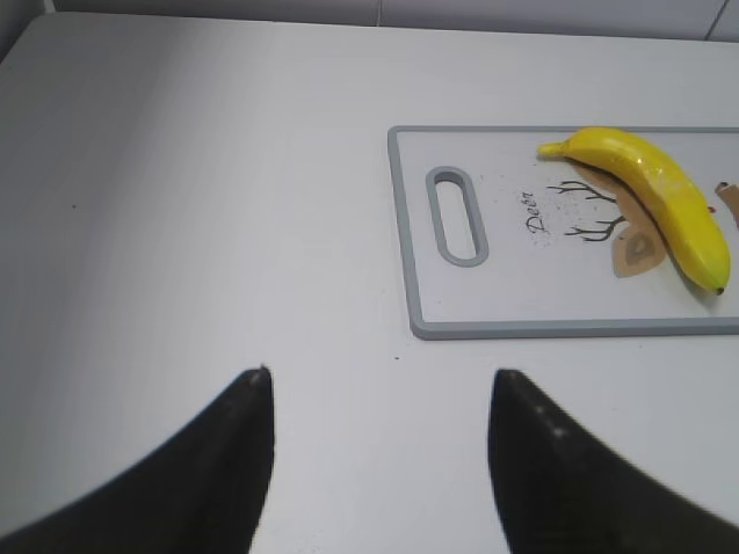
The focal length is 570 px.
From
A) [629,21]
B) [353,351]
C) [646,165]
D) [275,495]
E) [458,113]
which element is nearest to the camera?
[275,495]

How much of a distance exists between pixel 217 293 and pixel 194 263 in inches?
1.35

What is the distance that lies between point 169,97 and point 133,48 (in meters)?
0.099

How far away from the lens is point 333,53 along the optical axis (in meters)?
0.607

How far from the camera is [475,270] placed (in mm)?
428

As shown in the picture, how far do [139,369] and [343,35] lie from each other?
43.7 cm

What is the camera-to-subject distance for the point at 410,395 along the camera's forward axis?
1.211ft

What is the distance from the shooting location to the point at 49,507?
1.042 ft

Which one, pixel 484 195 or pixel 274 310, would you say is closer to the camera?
pixel 274 310

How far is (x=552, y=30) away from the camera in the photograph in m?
0.676

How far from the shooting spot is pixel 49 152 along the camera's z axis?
1.602ft

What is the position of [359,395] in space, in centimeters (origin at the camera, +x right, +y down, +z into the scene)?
(-0.7, 7.6, 36.7)

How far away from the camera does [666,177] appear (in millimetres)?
456

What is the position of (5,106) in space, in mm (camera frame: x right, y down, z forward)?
(-334, -157, 523)

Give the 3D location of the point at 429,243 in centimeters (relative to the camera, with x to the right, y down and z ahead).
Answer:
(4.7, -2.6, 44.2)

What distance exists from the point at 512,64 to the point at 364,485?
473 millimetres

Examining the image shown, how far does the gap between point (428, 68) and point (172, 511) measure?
0.590 m

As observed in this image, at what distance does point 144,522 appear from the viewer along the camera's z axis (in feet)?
0.220

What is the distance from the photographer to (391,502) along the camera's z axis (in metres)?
0.329

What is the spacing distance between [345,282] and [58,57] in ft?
1.324

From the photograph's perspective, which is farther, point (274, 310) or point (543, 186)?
point (543, 186)

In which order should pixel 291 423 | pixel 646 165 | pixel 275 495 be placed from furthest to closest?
pixel 646 165 > pixel 291 423 > pixel 275 495

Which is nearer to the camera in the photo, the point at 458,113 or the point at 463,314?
the point at 463,314
